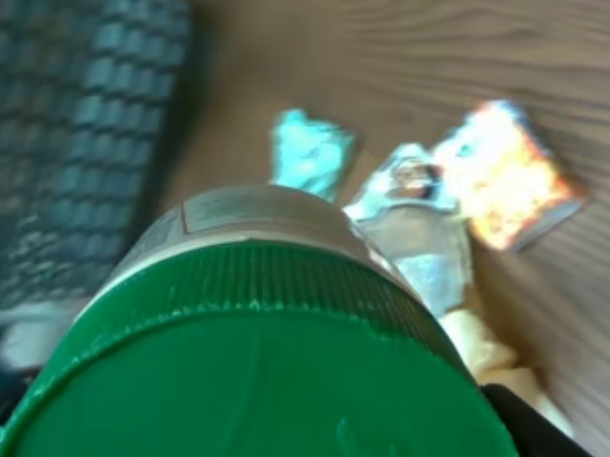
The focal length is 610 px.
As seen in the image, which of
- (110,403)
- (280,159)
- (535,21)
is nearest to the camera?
(110,403)

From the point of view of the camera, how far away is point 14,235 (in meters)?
0.576

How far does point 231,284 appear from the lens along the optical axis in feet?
0.225

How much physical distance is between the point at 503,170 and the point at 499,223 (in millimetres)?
29

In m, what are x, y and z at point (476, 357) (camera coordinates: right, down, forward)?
(0.085, 0.064, 0.313)

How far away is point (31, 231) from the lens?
0.586 m

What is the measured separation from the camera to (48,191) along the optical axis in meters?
0.576

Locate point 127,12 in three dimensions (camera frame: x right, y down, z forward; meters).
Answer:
(-0.163, -0.198, 0.542)

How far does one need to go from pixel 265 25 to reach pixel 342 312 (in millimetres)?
543

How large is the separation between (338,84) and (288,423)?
44.0 cm

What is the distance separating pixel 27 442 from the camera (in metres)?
0.064

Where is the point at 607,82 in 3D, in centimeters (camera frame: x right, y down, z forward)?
(16.0, -7.8, 32.9)

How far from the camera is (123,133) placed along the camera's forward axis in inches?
23.58

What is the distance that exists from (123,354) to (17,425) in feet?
0.046

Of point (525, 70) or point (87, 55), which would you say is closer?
point (525, 70)

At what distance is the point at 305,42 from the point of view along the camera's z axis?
52.0 centimetres

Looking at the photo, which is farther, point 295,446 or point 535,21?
point 535,21

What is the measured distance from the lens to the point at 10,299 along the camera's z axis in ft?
2.000

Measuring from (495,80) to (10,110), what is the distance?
396 millimetres

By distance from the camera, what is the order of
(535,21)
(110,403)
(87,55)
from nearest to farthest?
1. (110,403)
2. (535,21)
3. (87,55)

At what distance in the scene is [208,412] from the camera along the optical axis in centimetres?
6.5

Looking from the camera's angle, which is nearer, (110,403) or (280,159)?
(110,403)

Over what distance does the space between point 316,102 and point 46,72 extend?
238 millimetres
